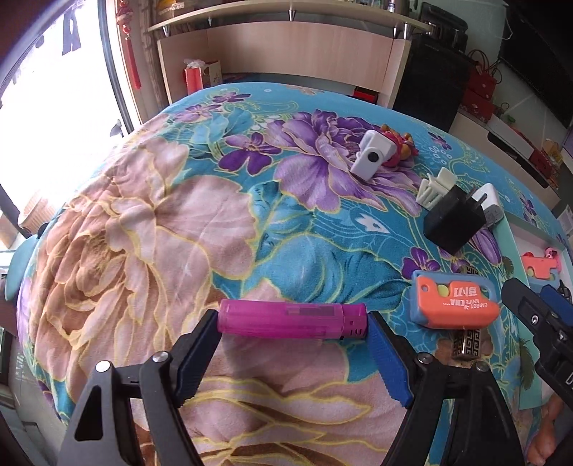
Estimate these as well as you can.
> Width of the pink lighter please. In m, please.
Approximately 0.019 m.
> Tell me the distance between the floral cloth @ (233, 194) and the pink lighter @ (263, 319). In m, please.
About 0.116 m, straight-line.
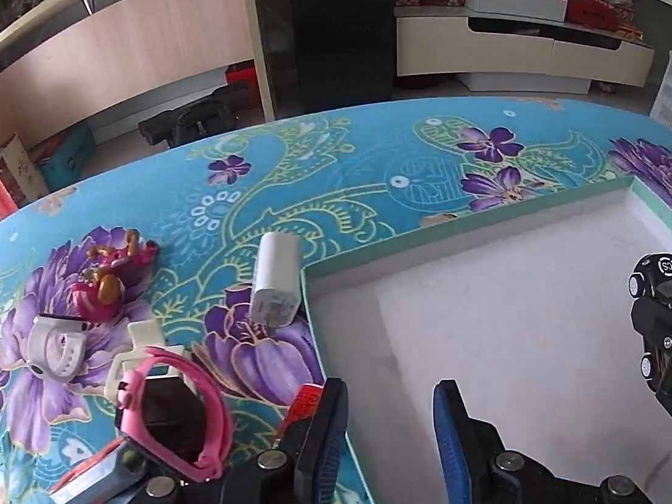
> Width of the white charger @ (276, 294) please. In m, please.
Approximately 0.027 m.
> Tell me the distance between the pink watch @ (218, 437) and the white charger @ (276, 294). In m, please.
About 0.084 m, straight-line.
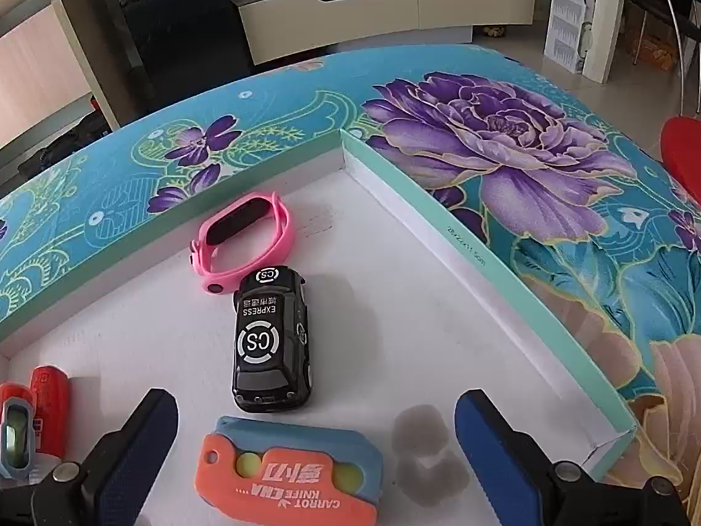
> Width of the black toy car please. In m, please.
Approximately 0.032 m.
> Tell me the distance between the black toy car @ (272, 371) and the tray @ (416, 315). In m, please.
About 0.076 m, straight-line.
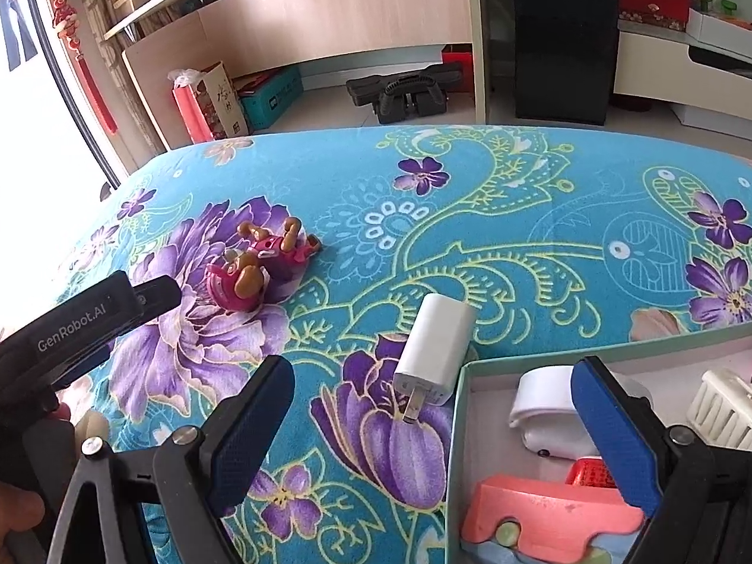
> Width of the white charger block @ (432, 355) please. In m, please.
Approximately 0.026 m.
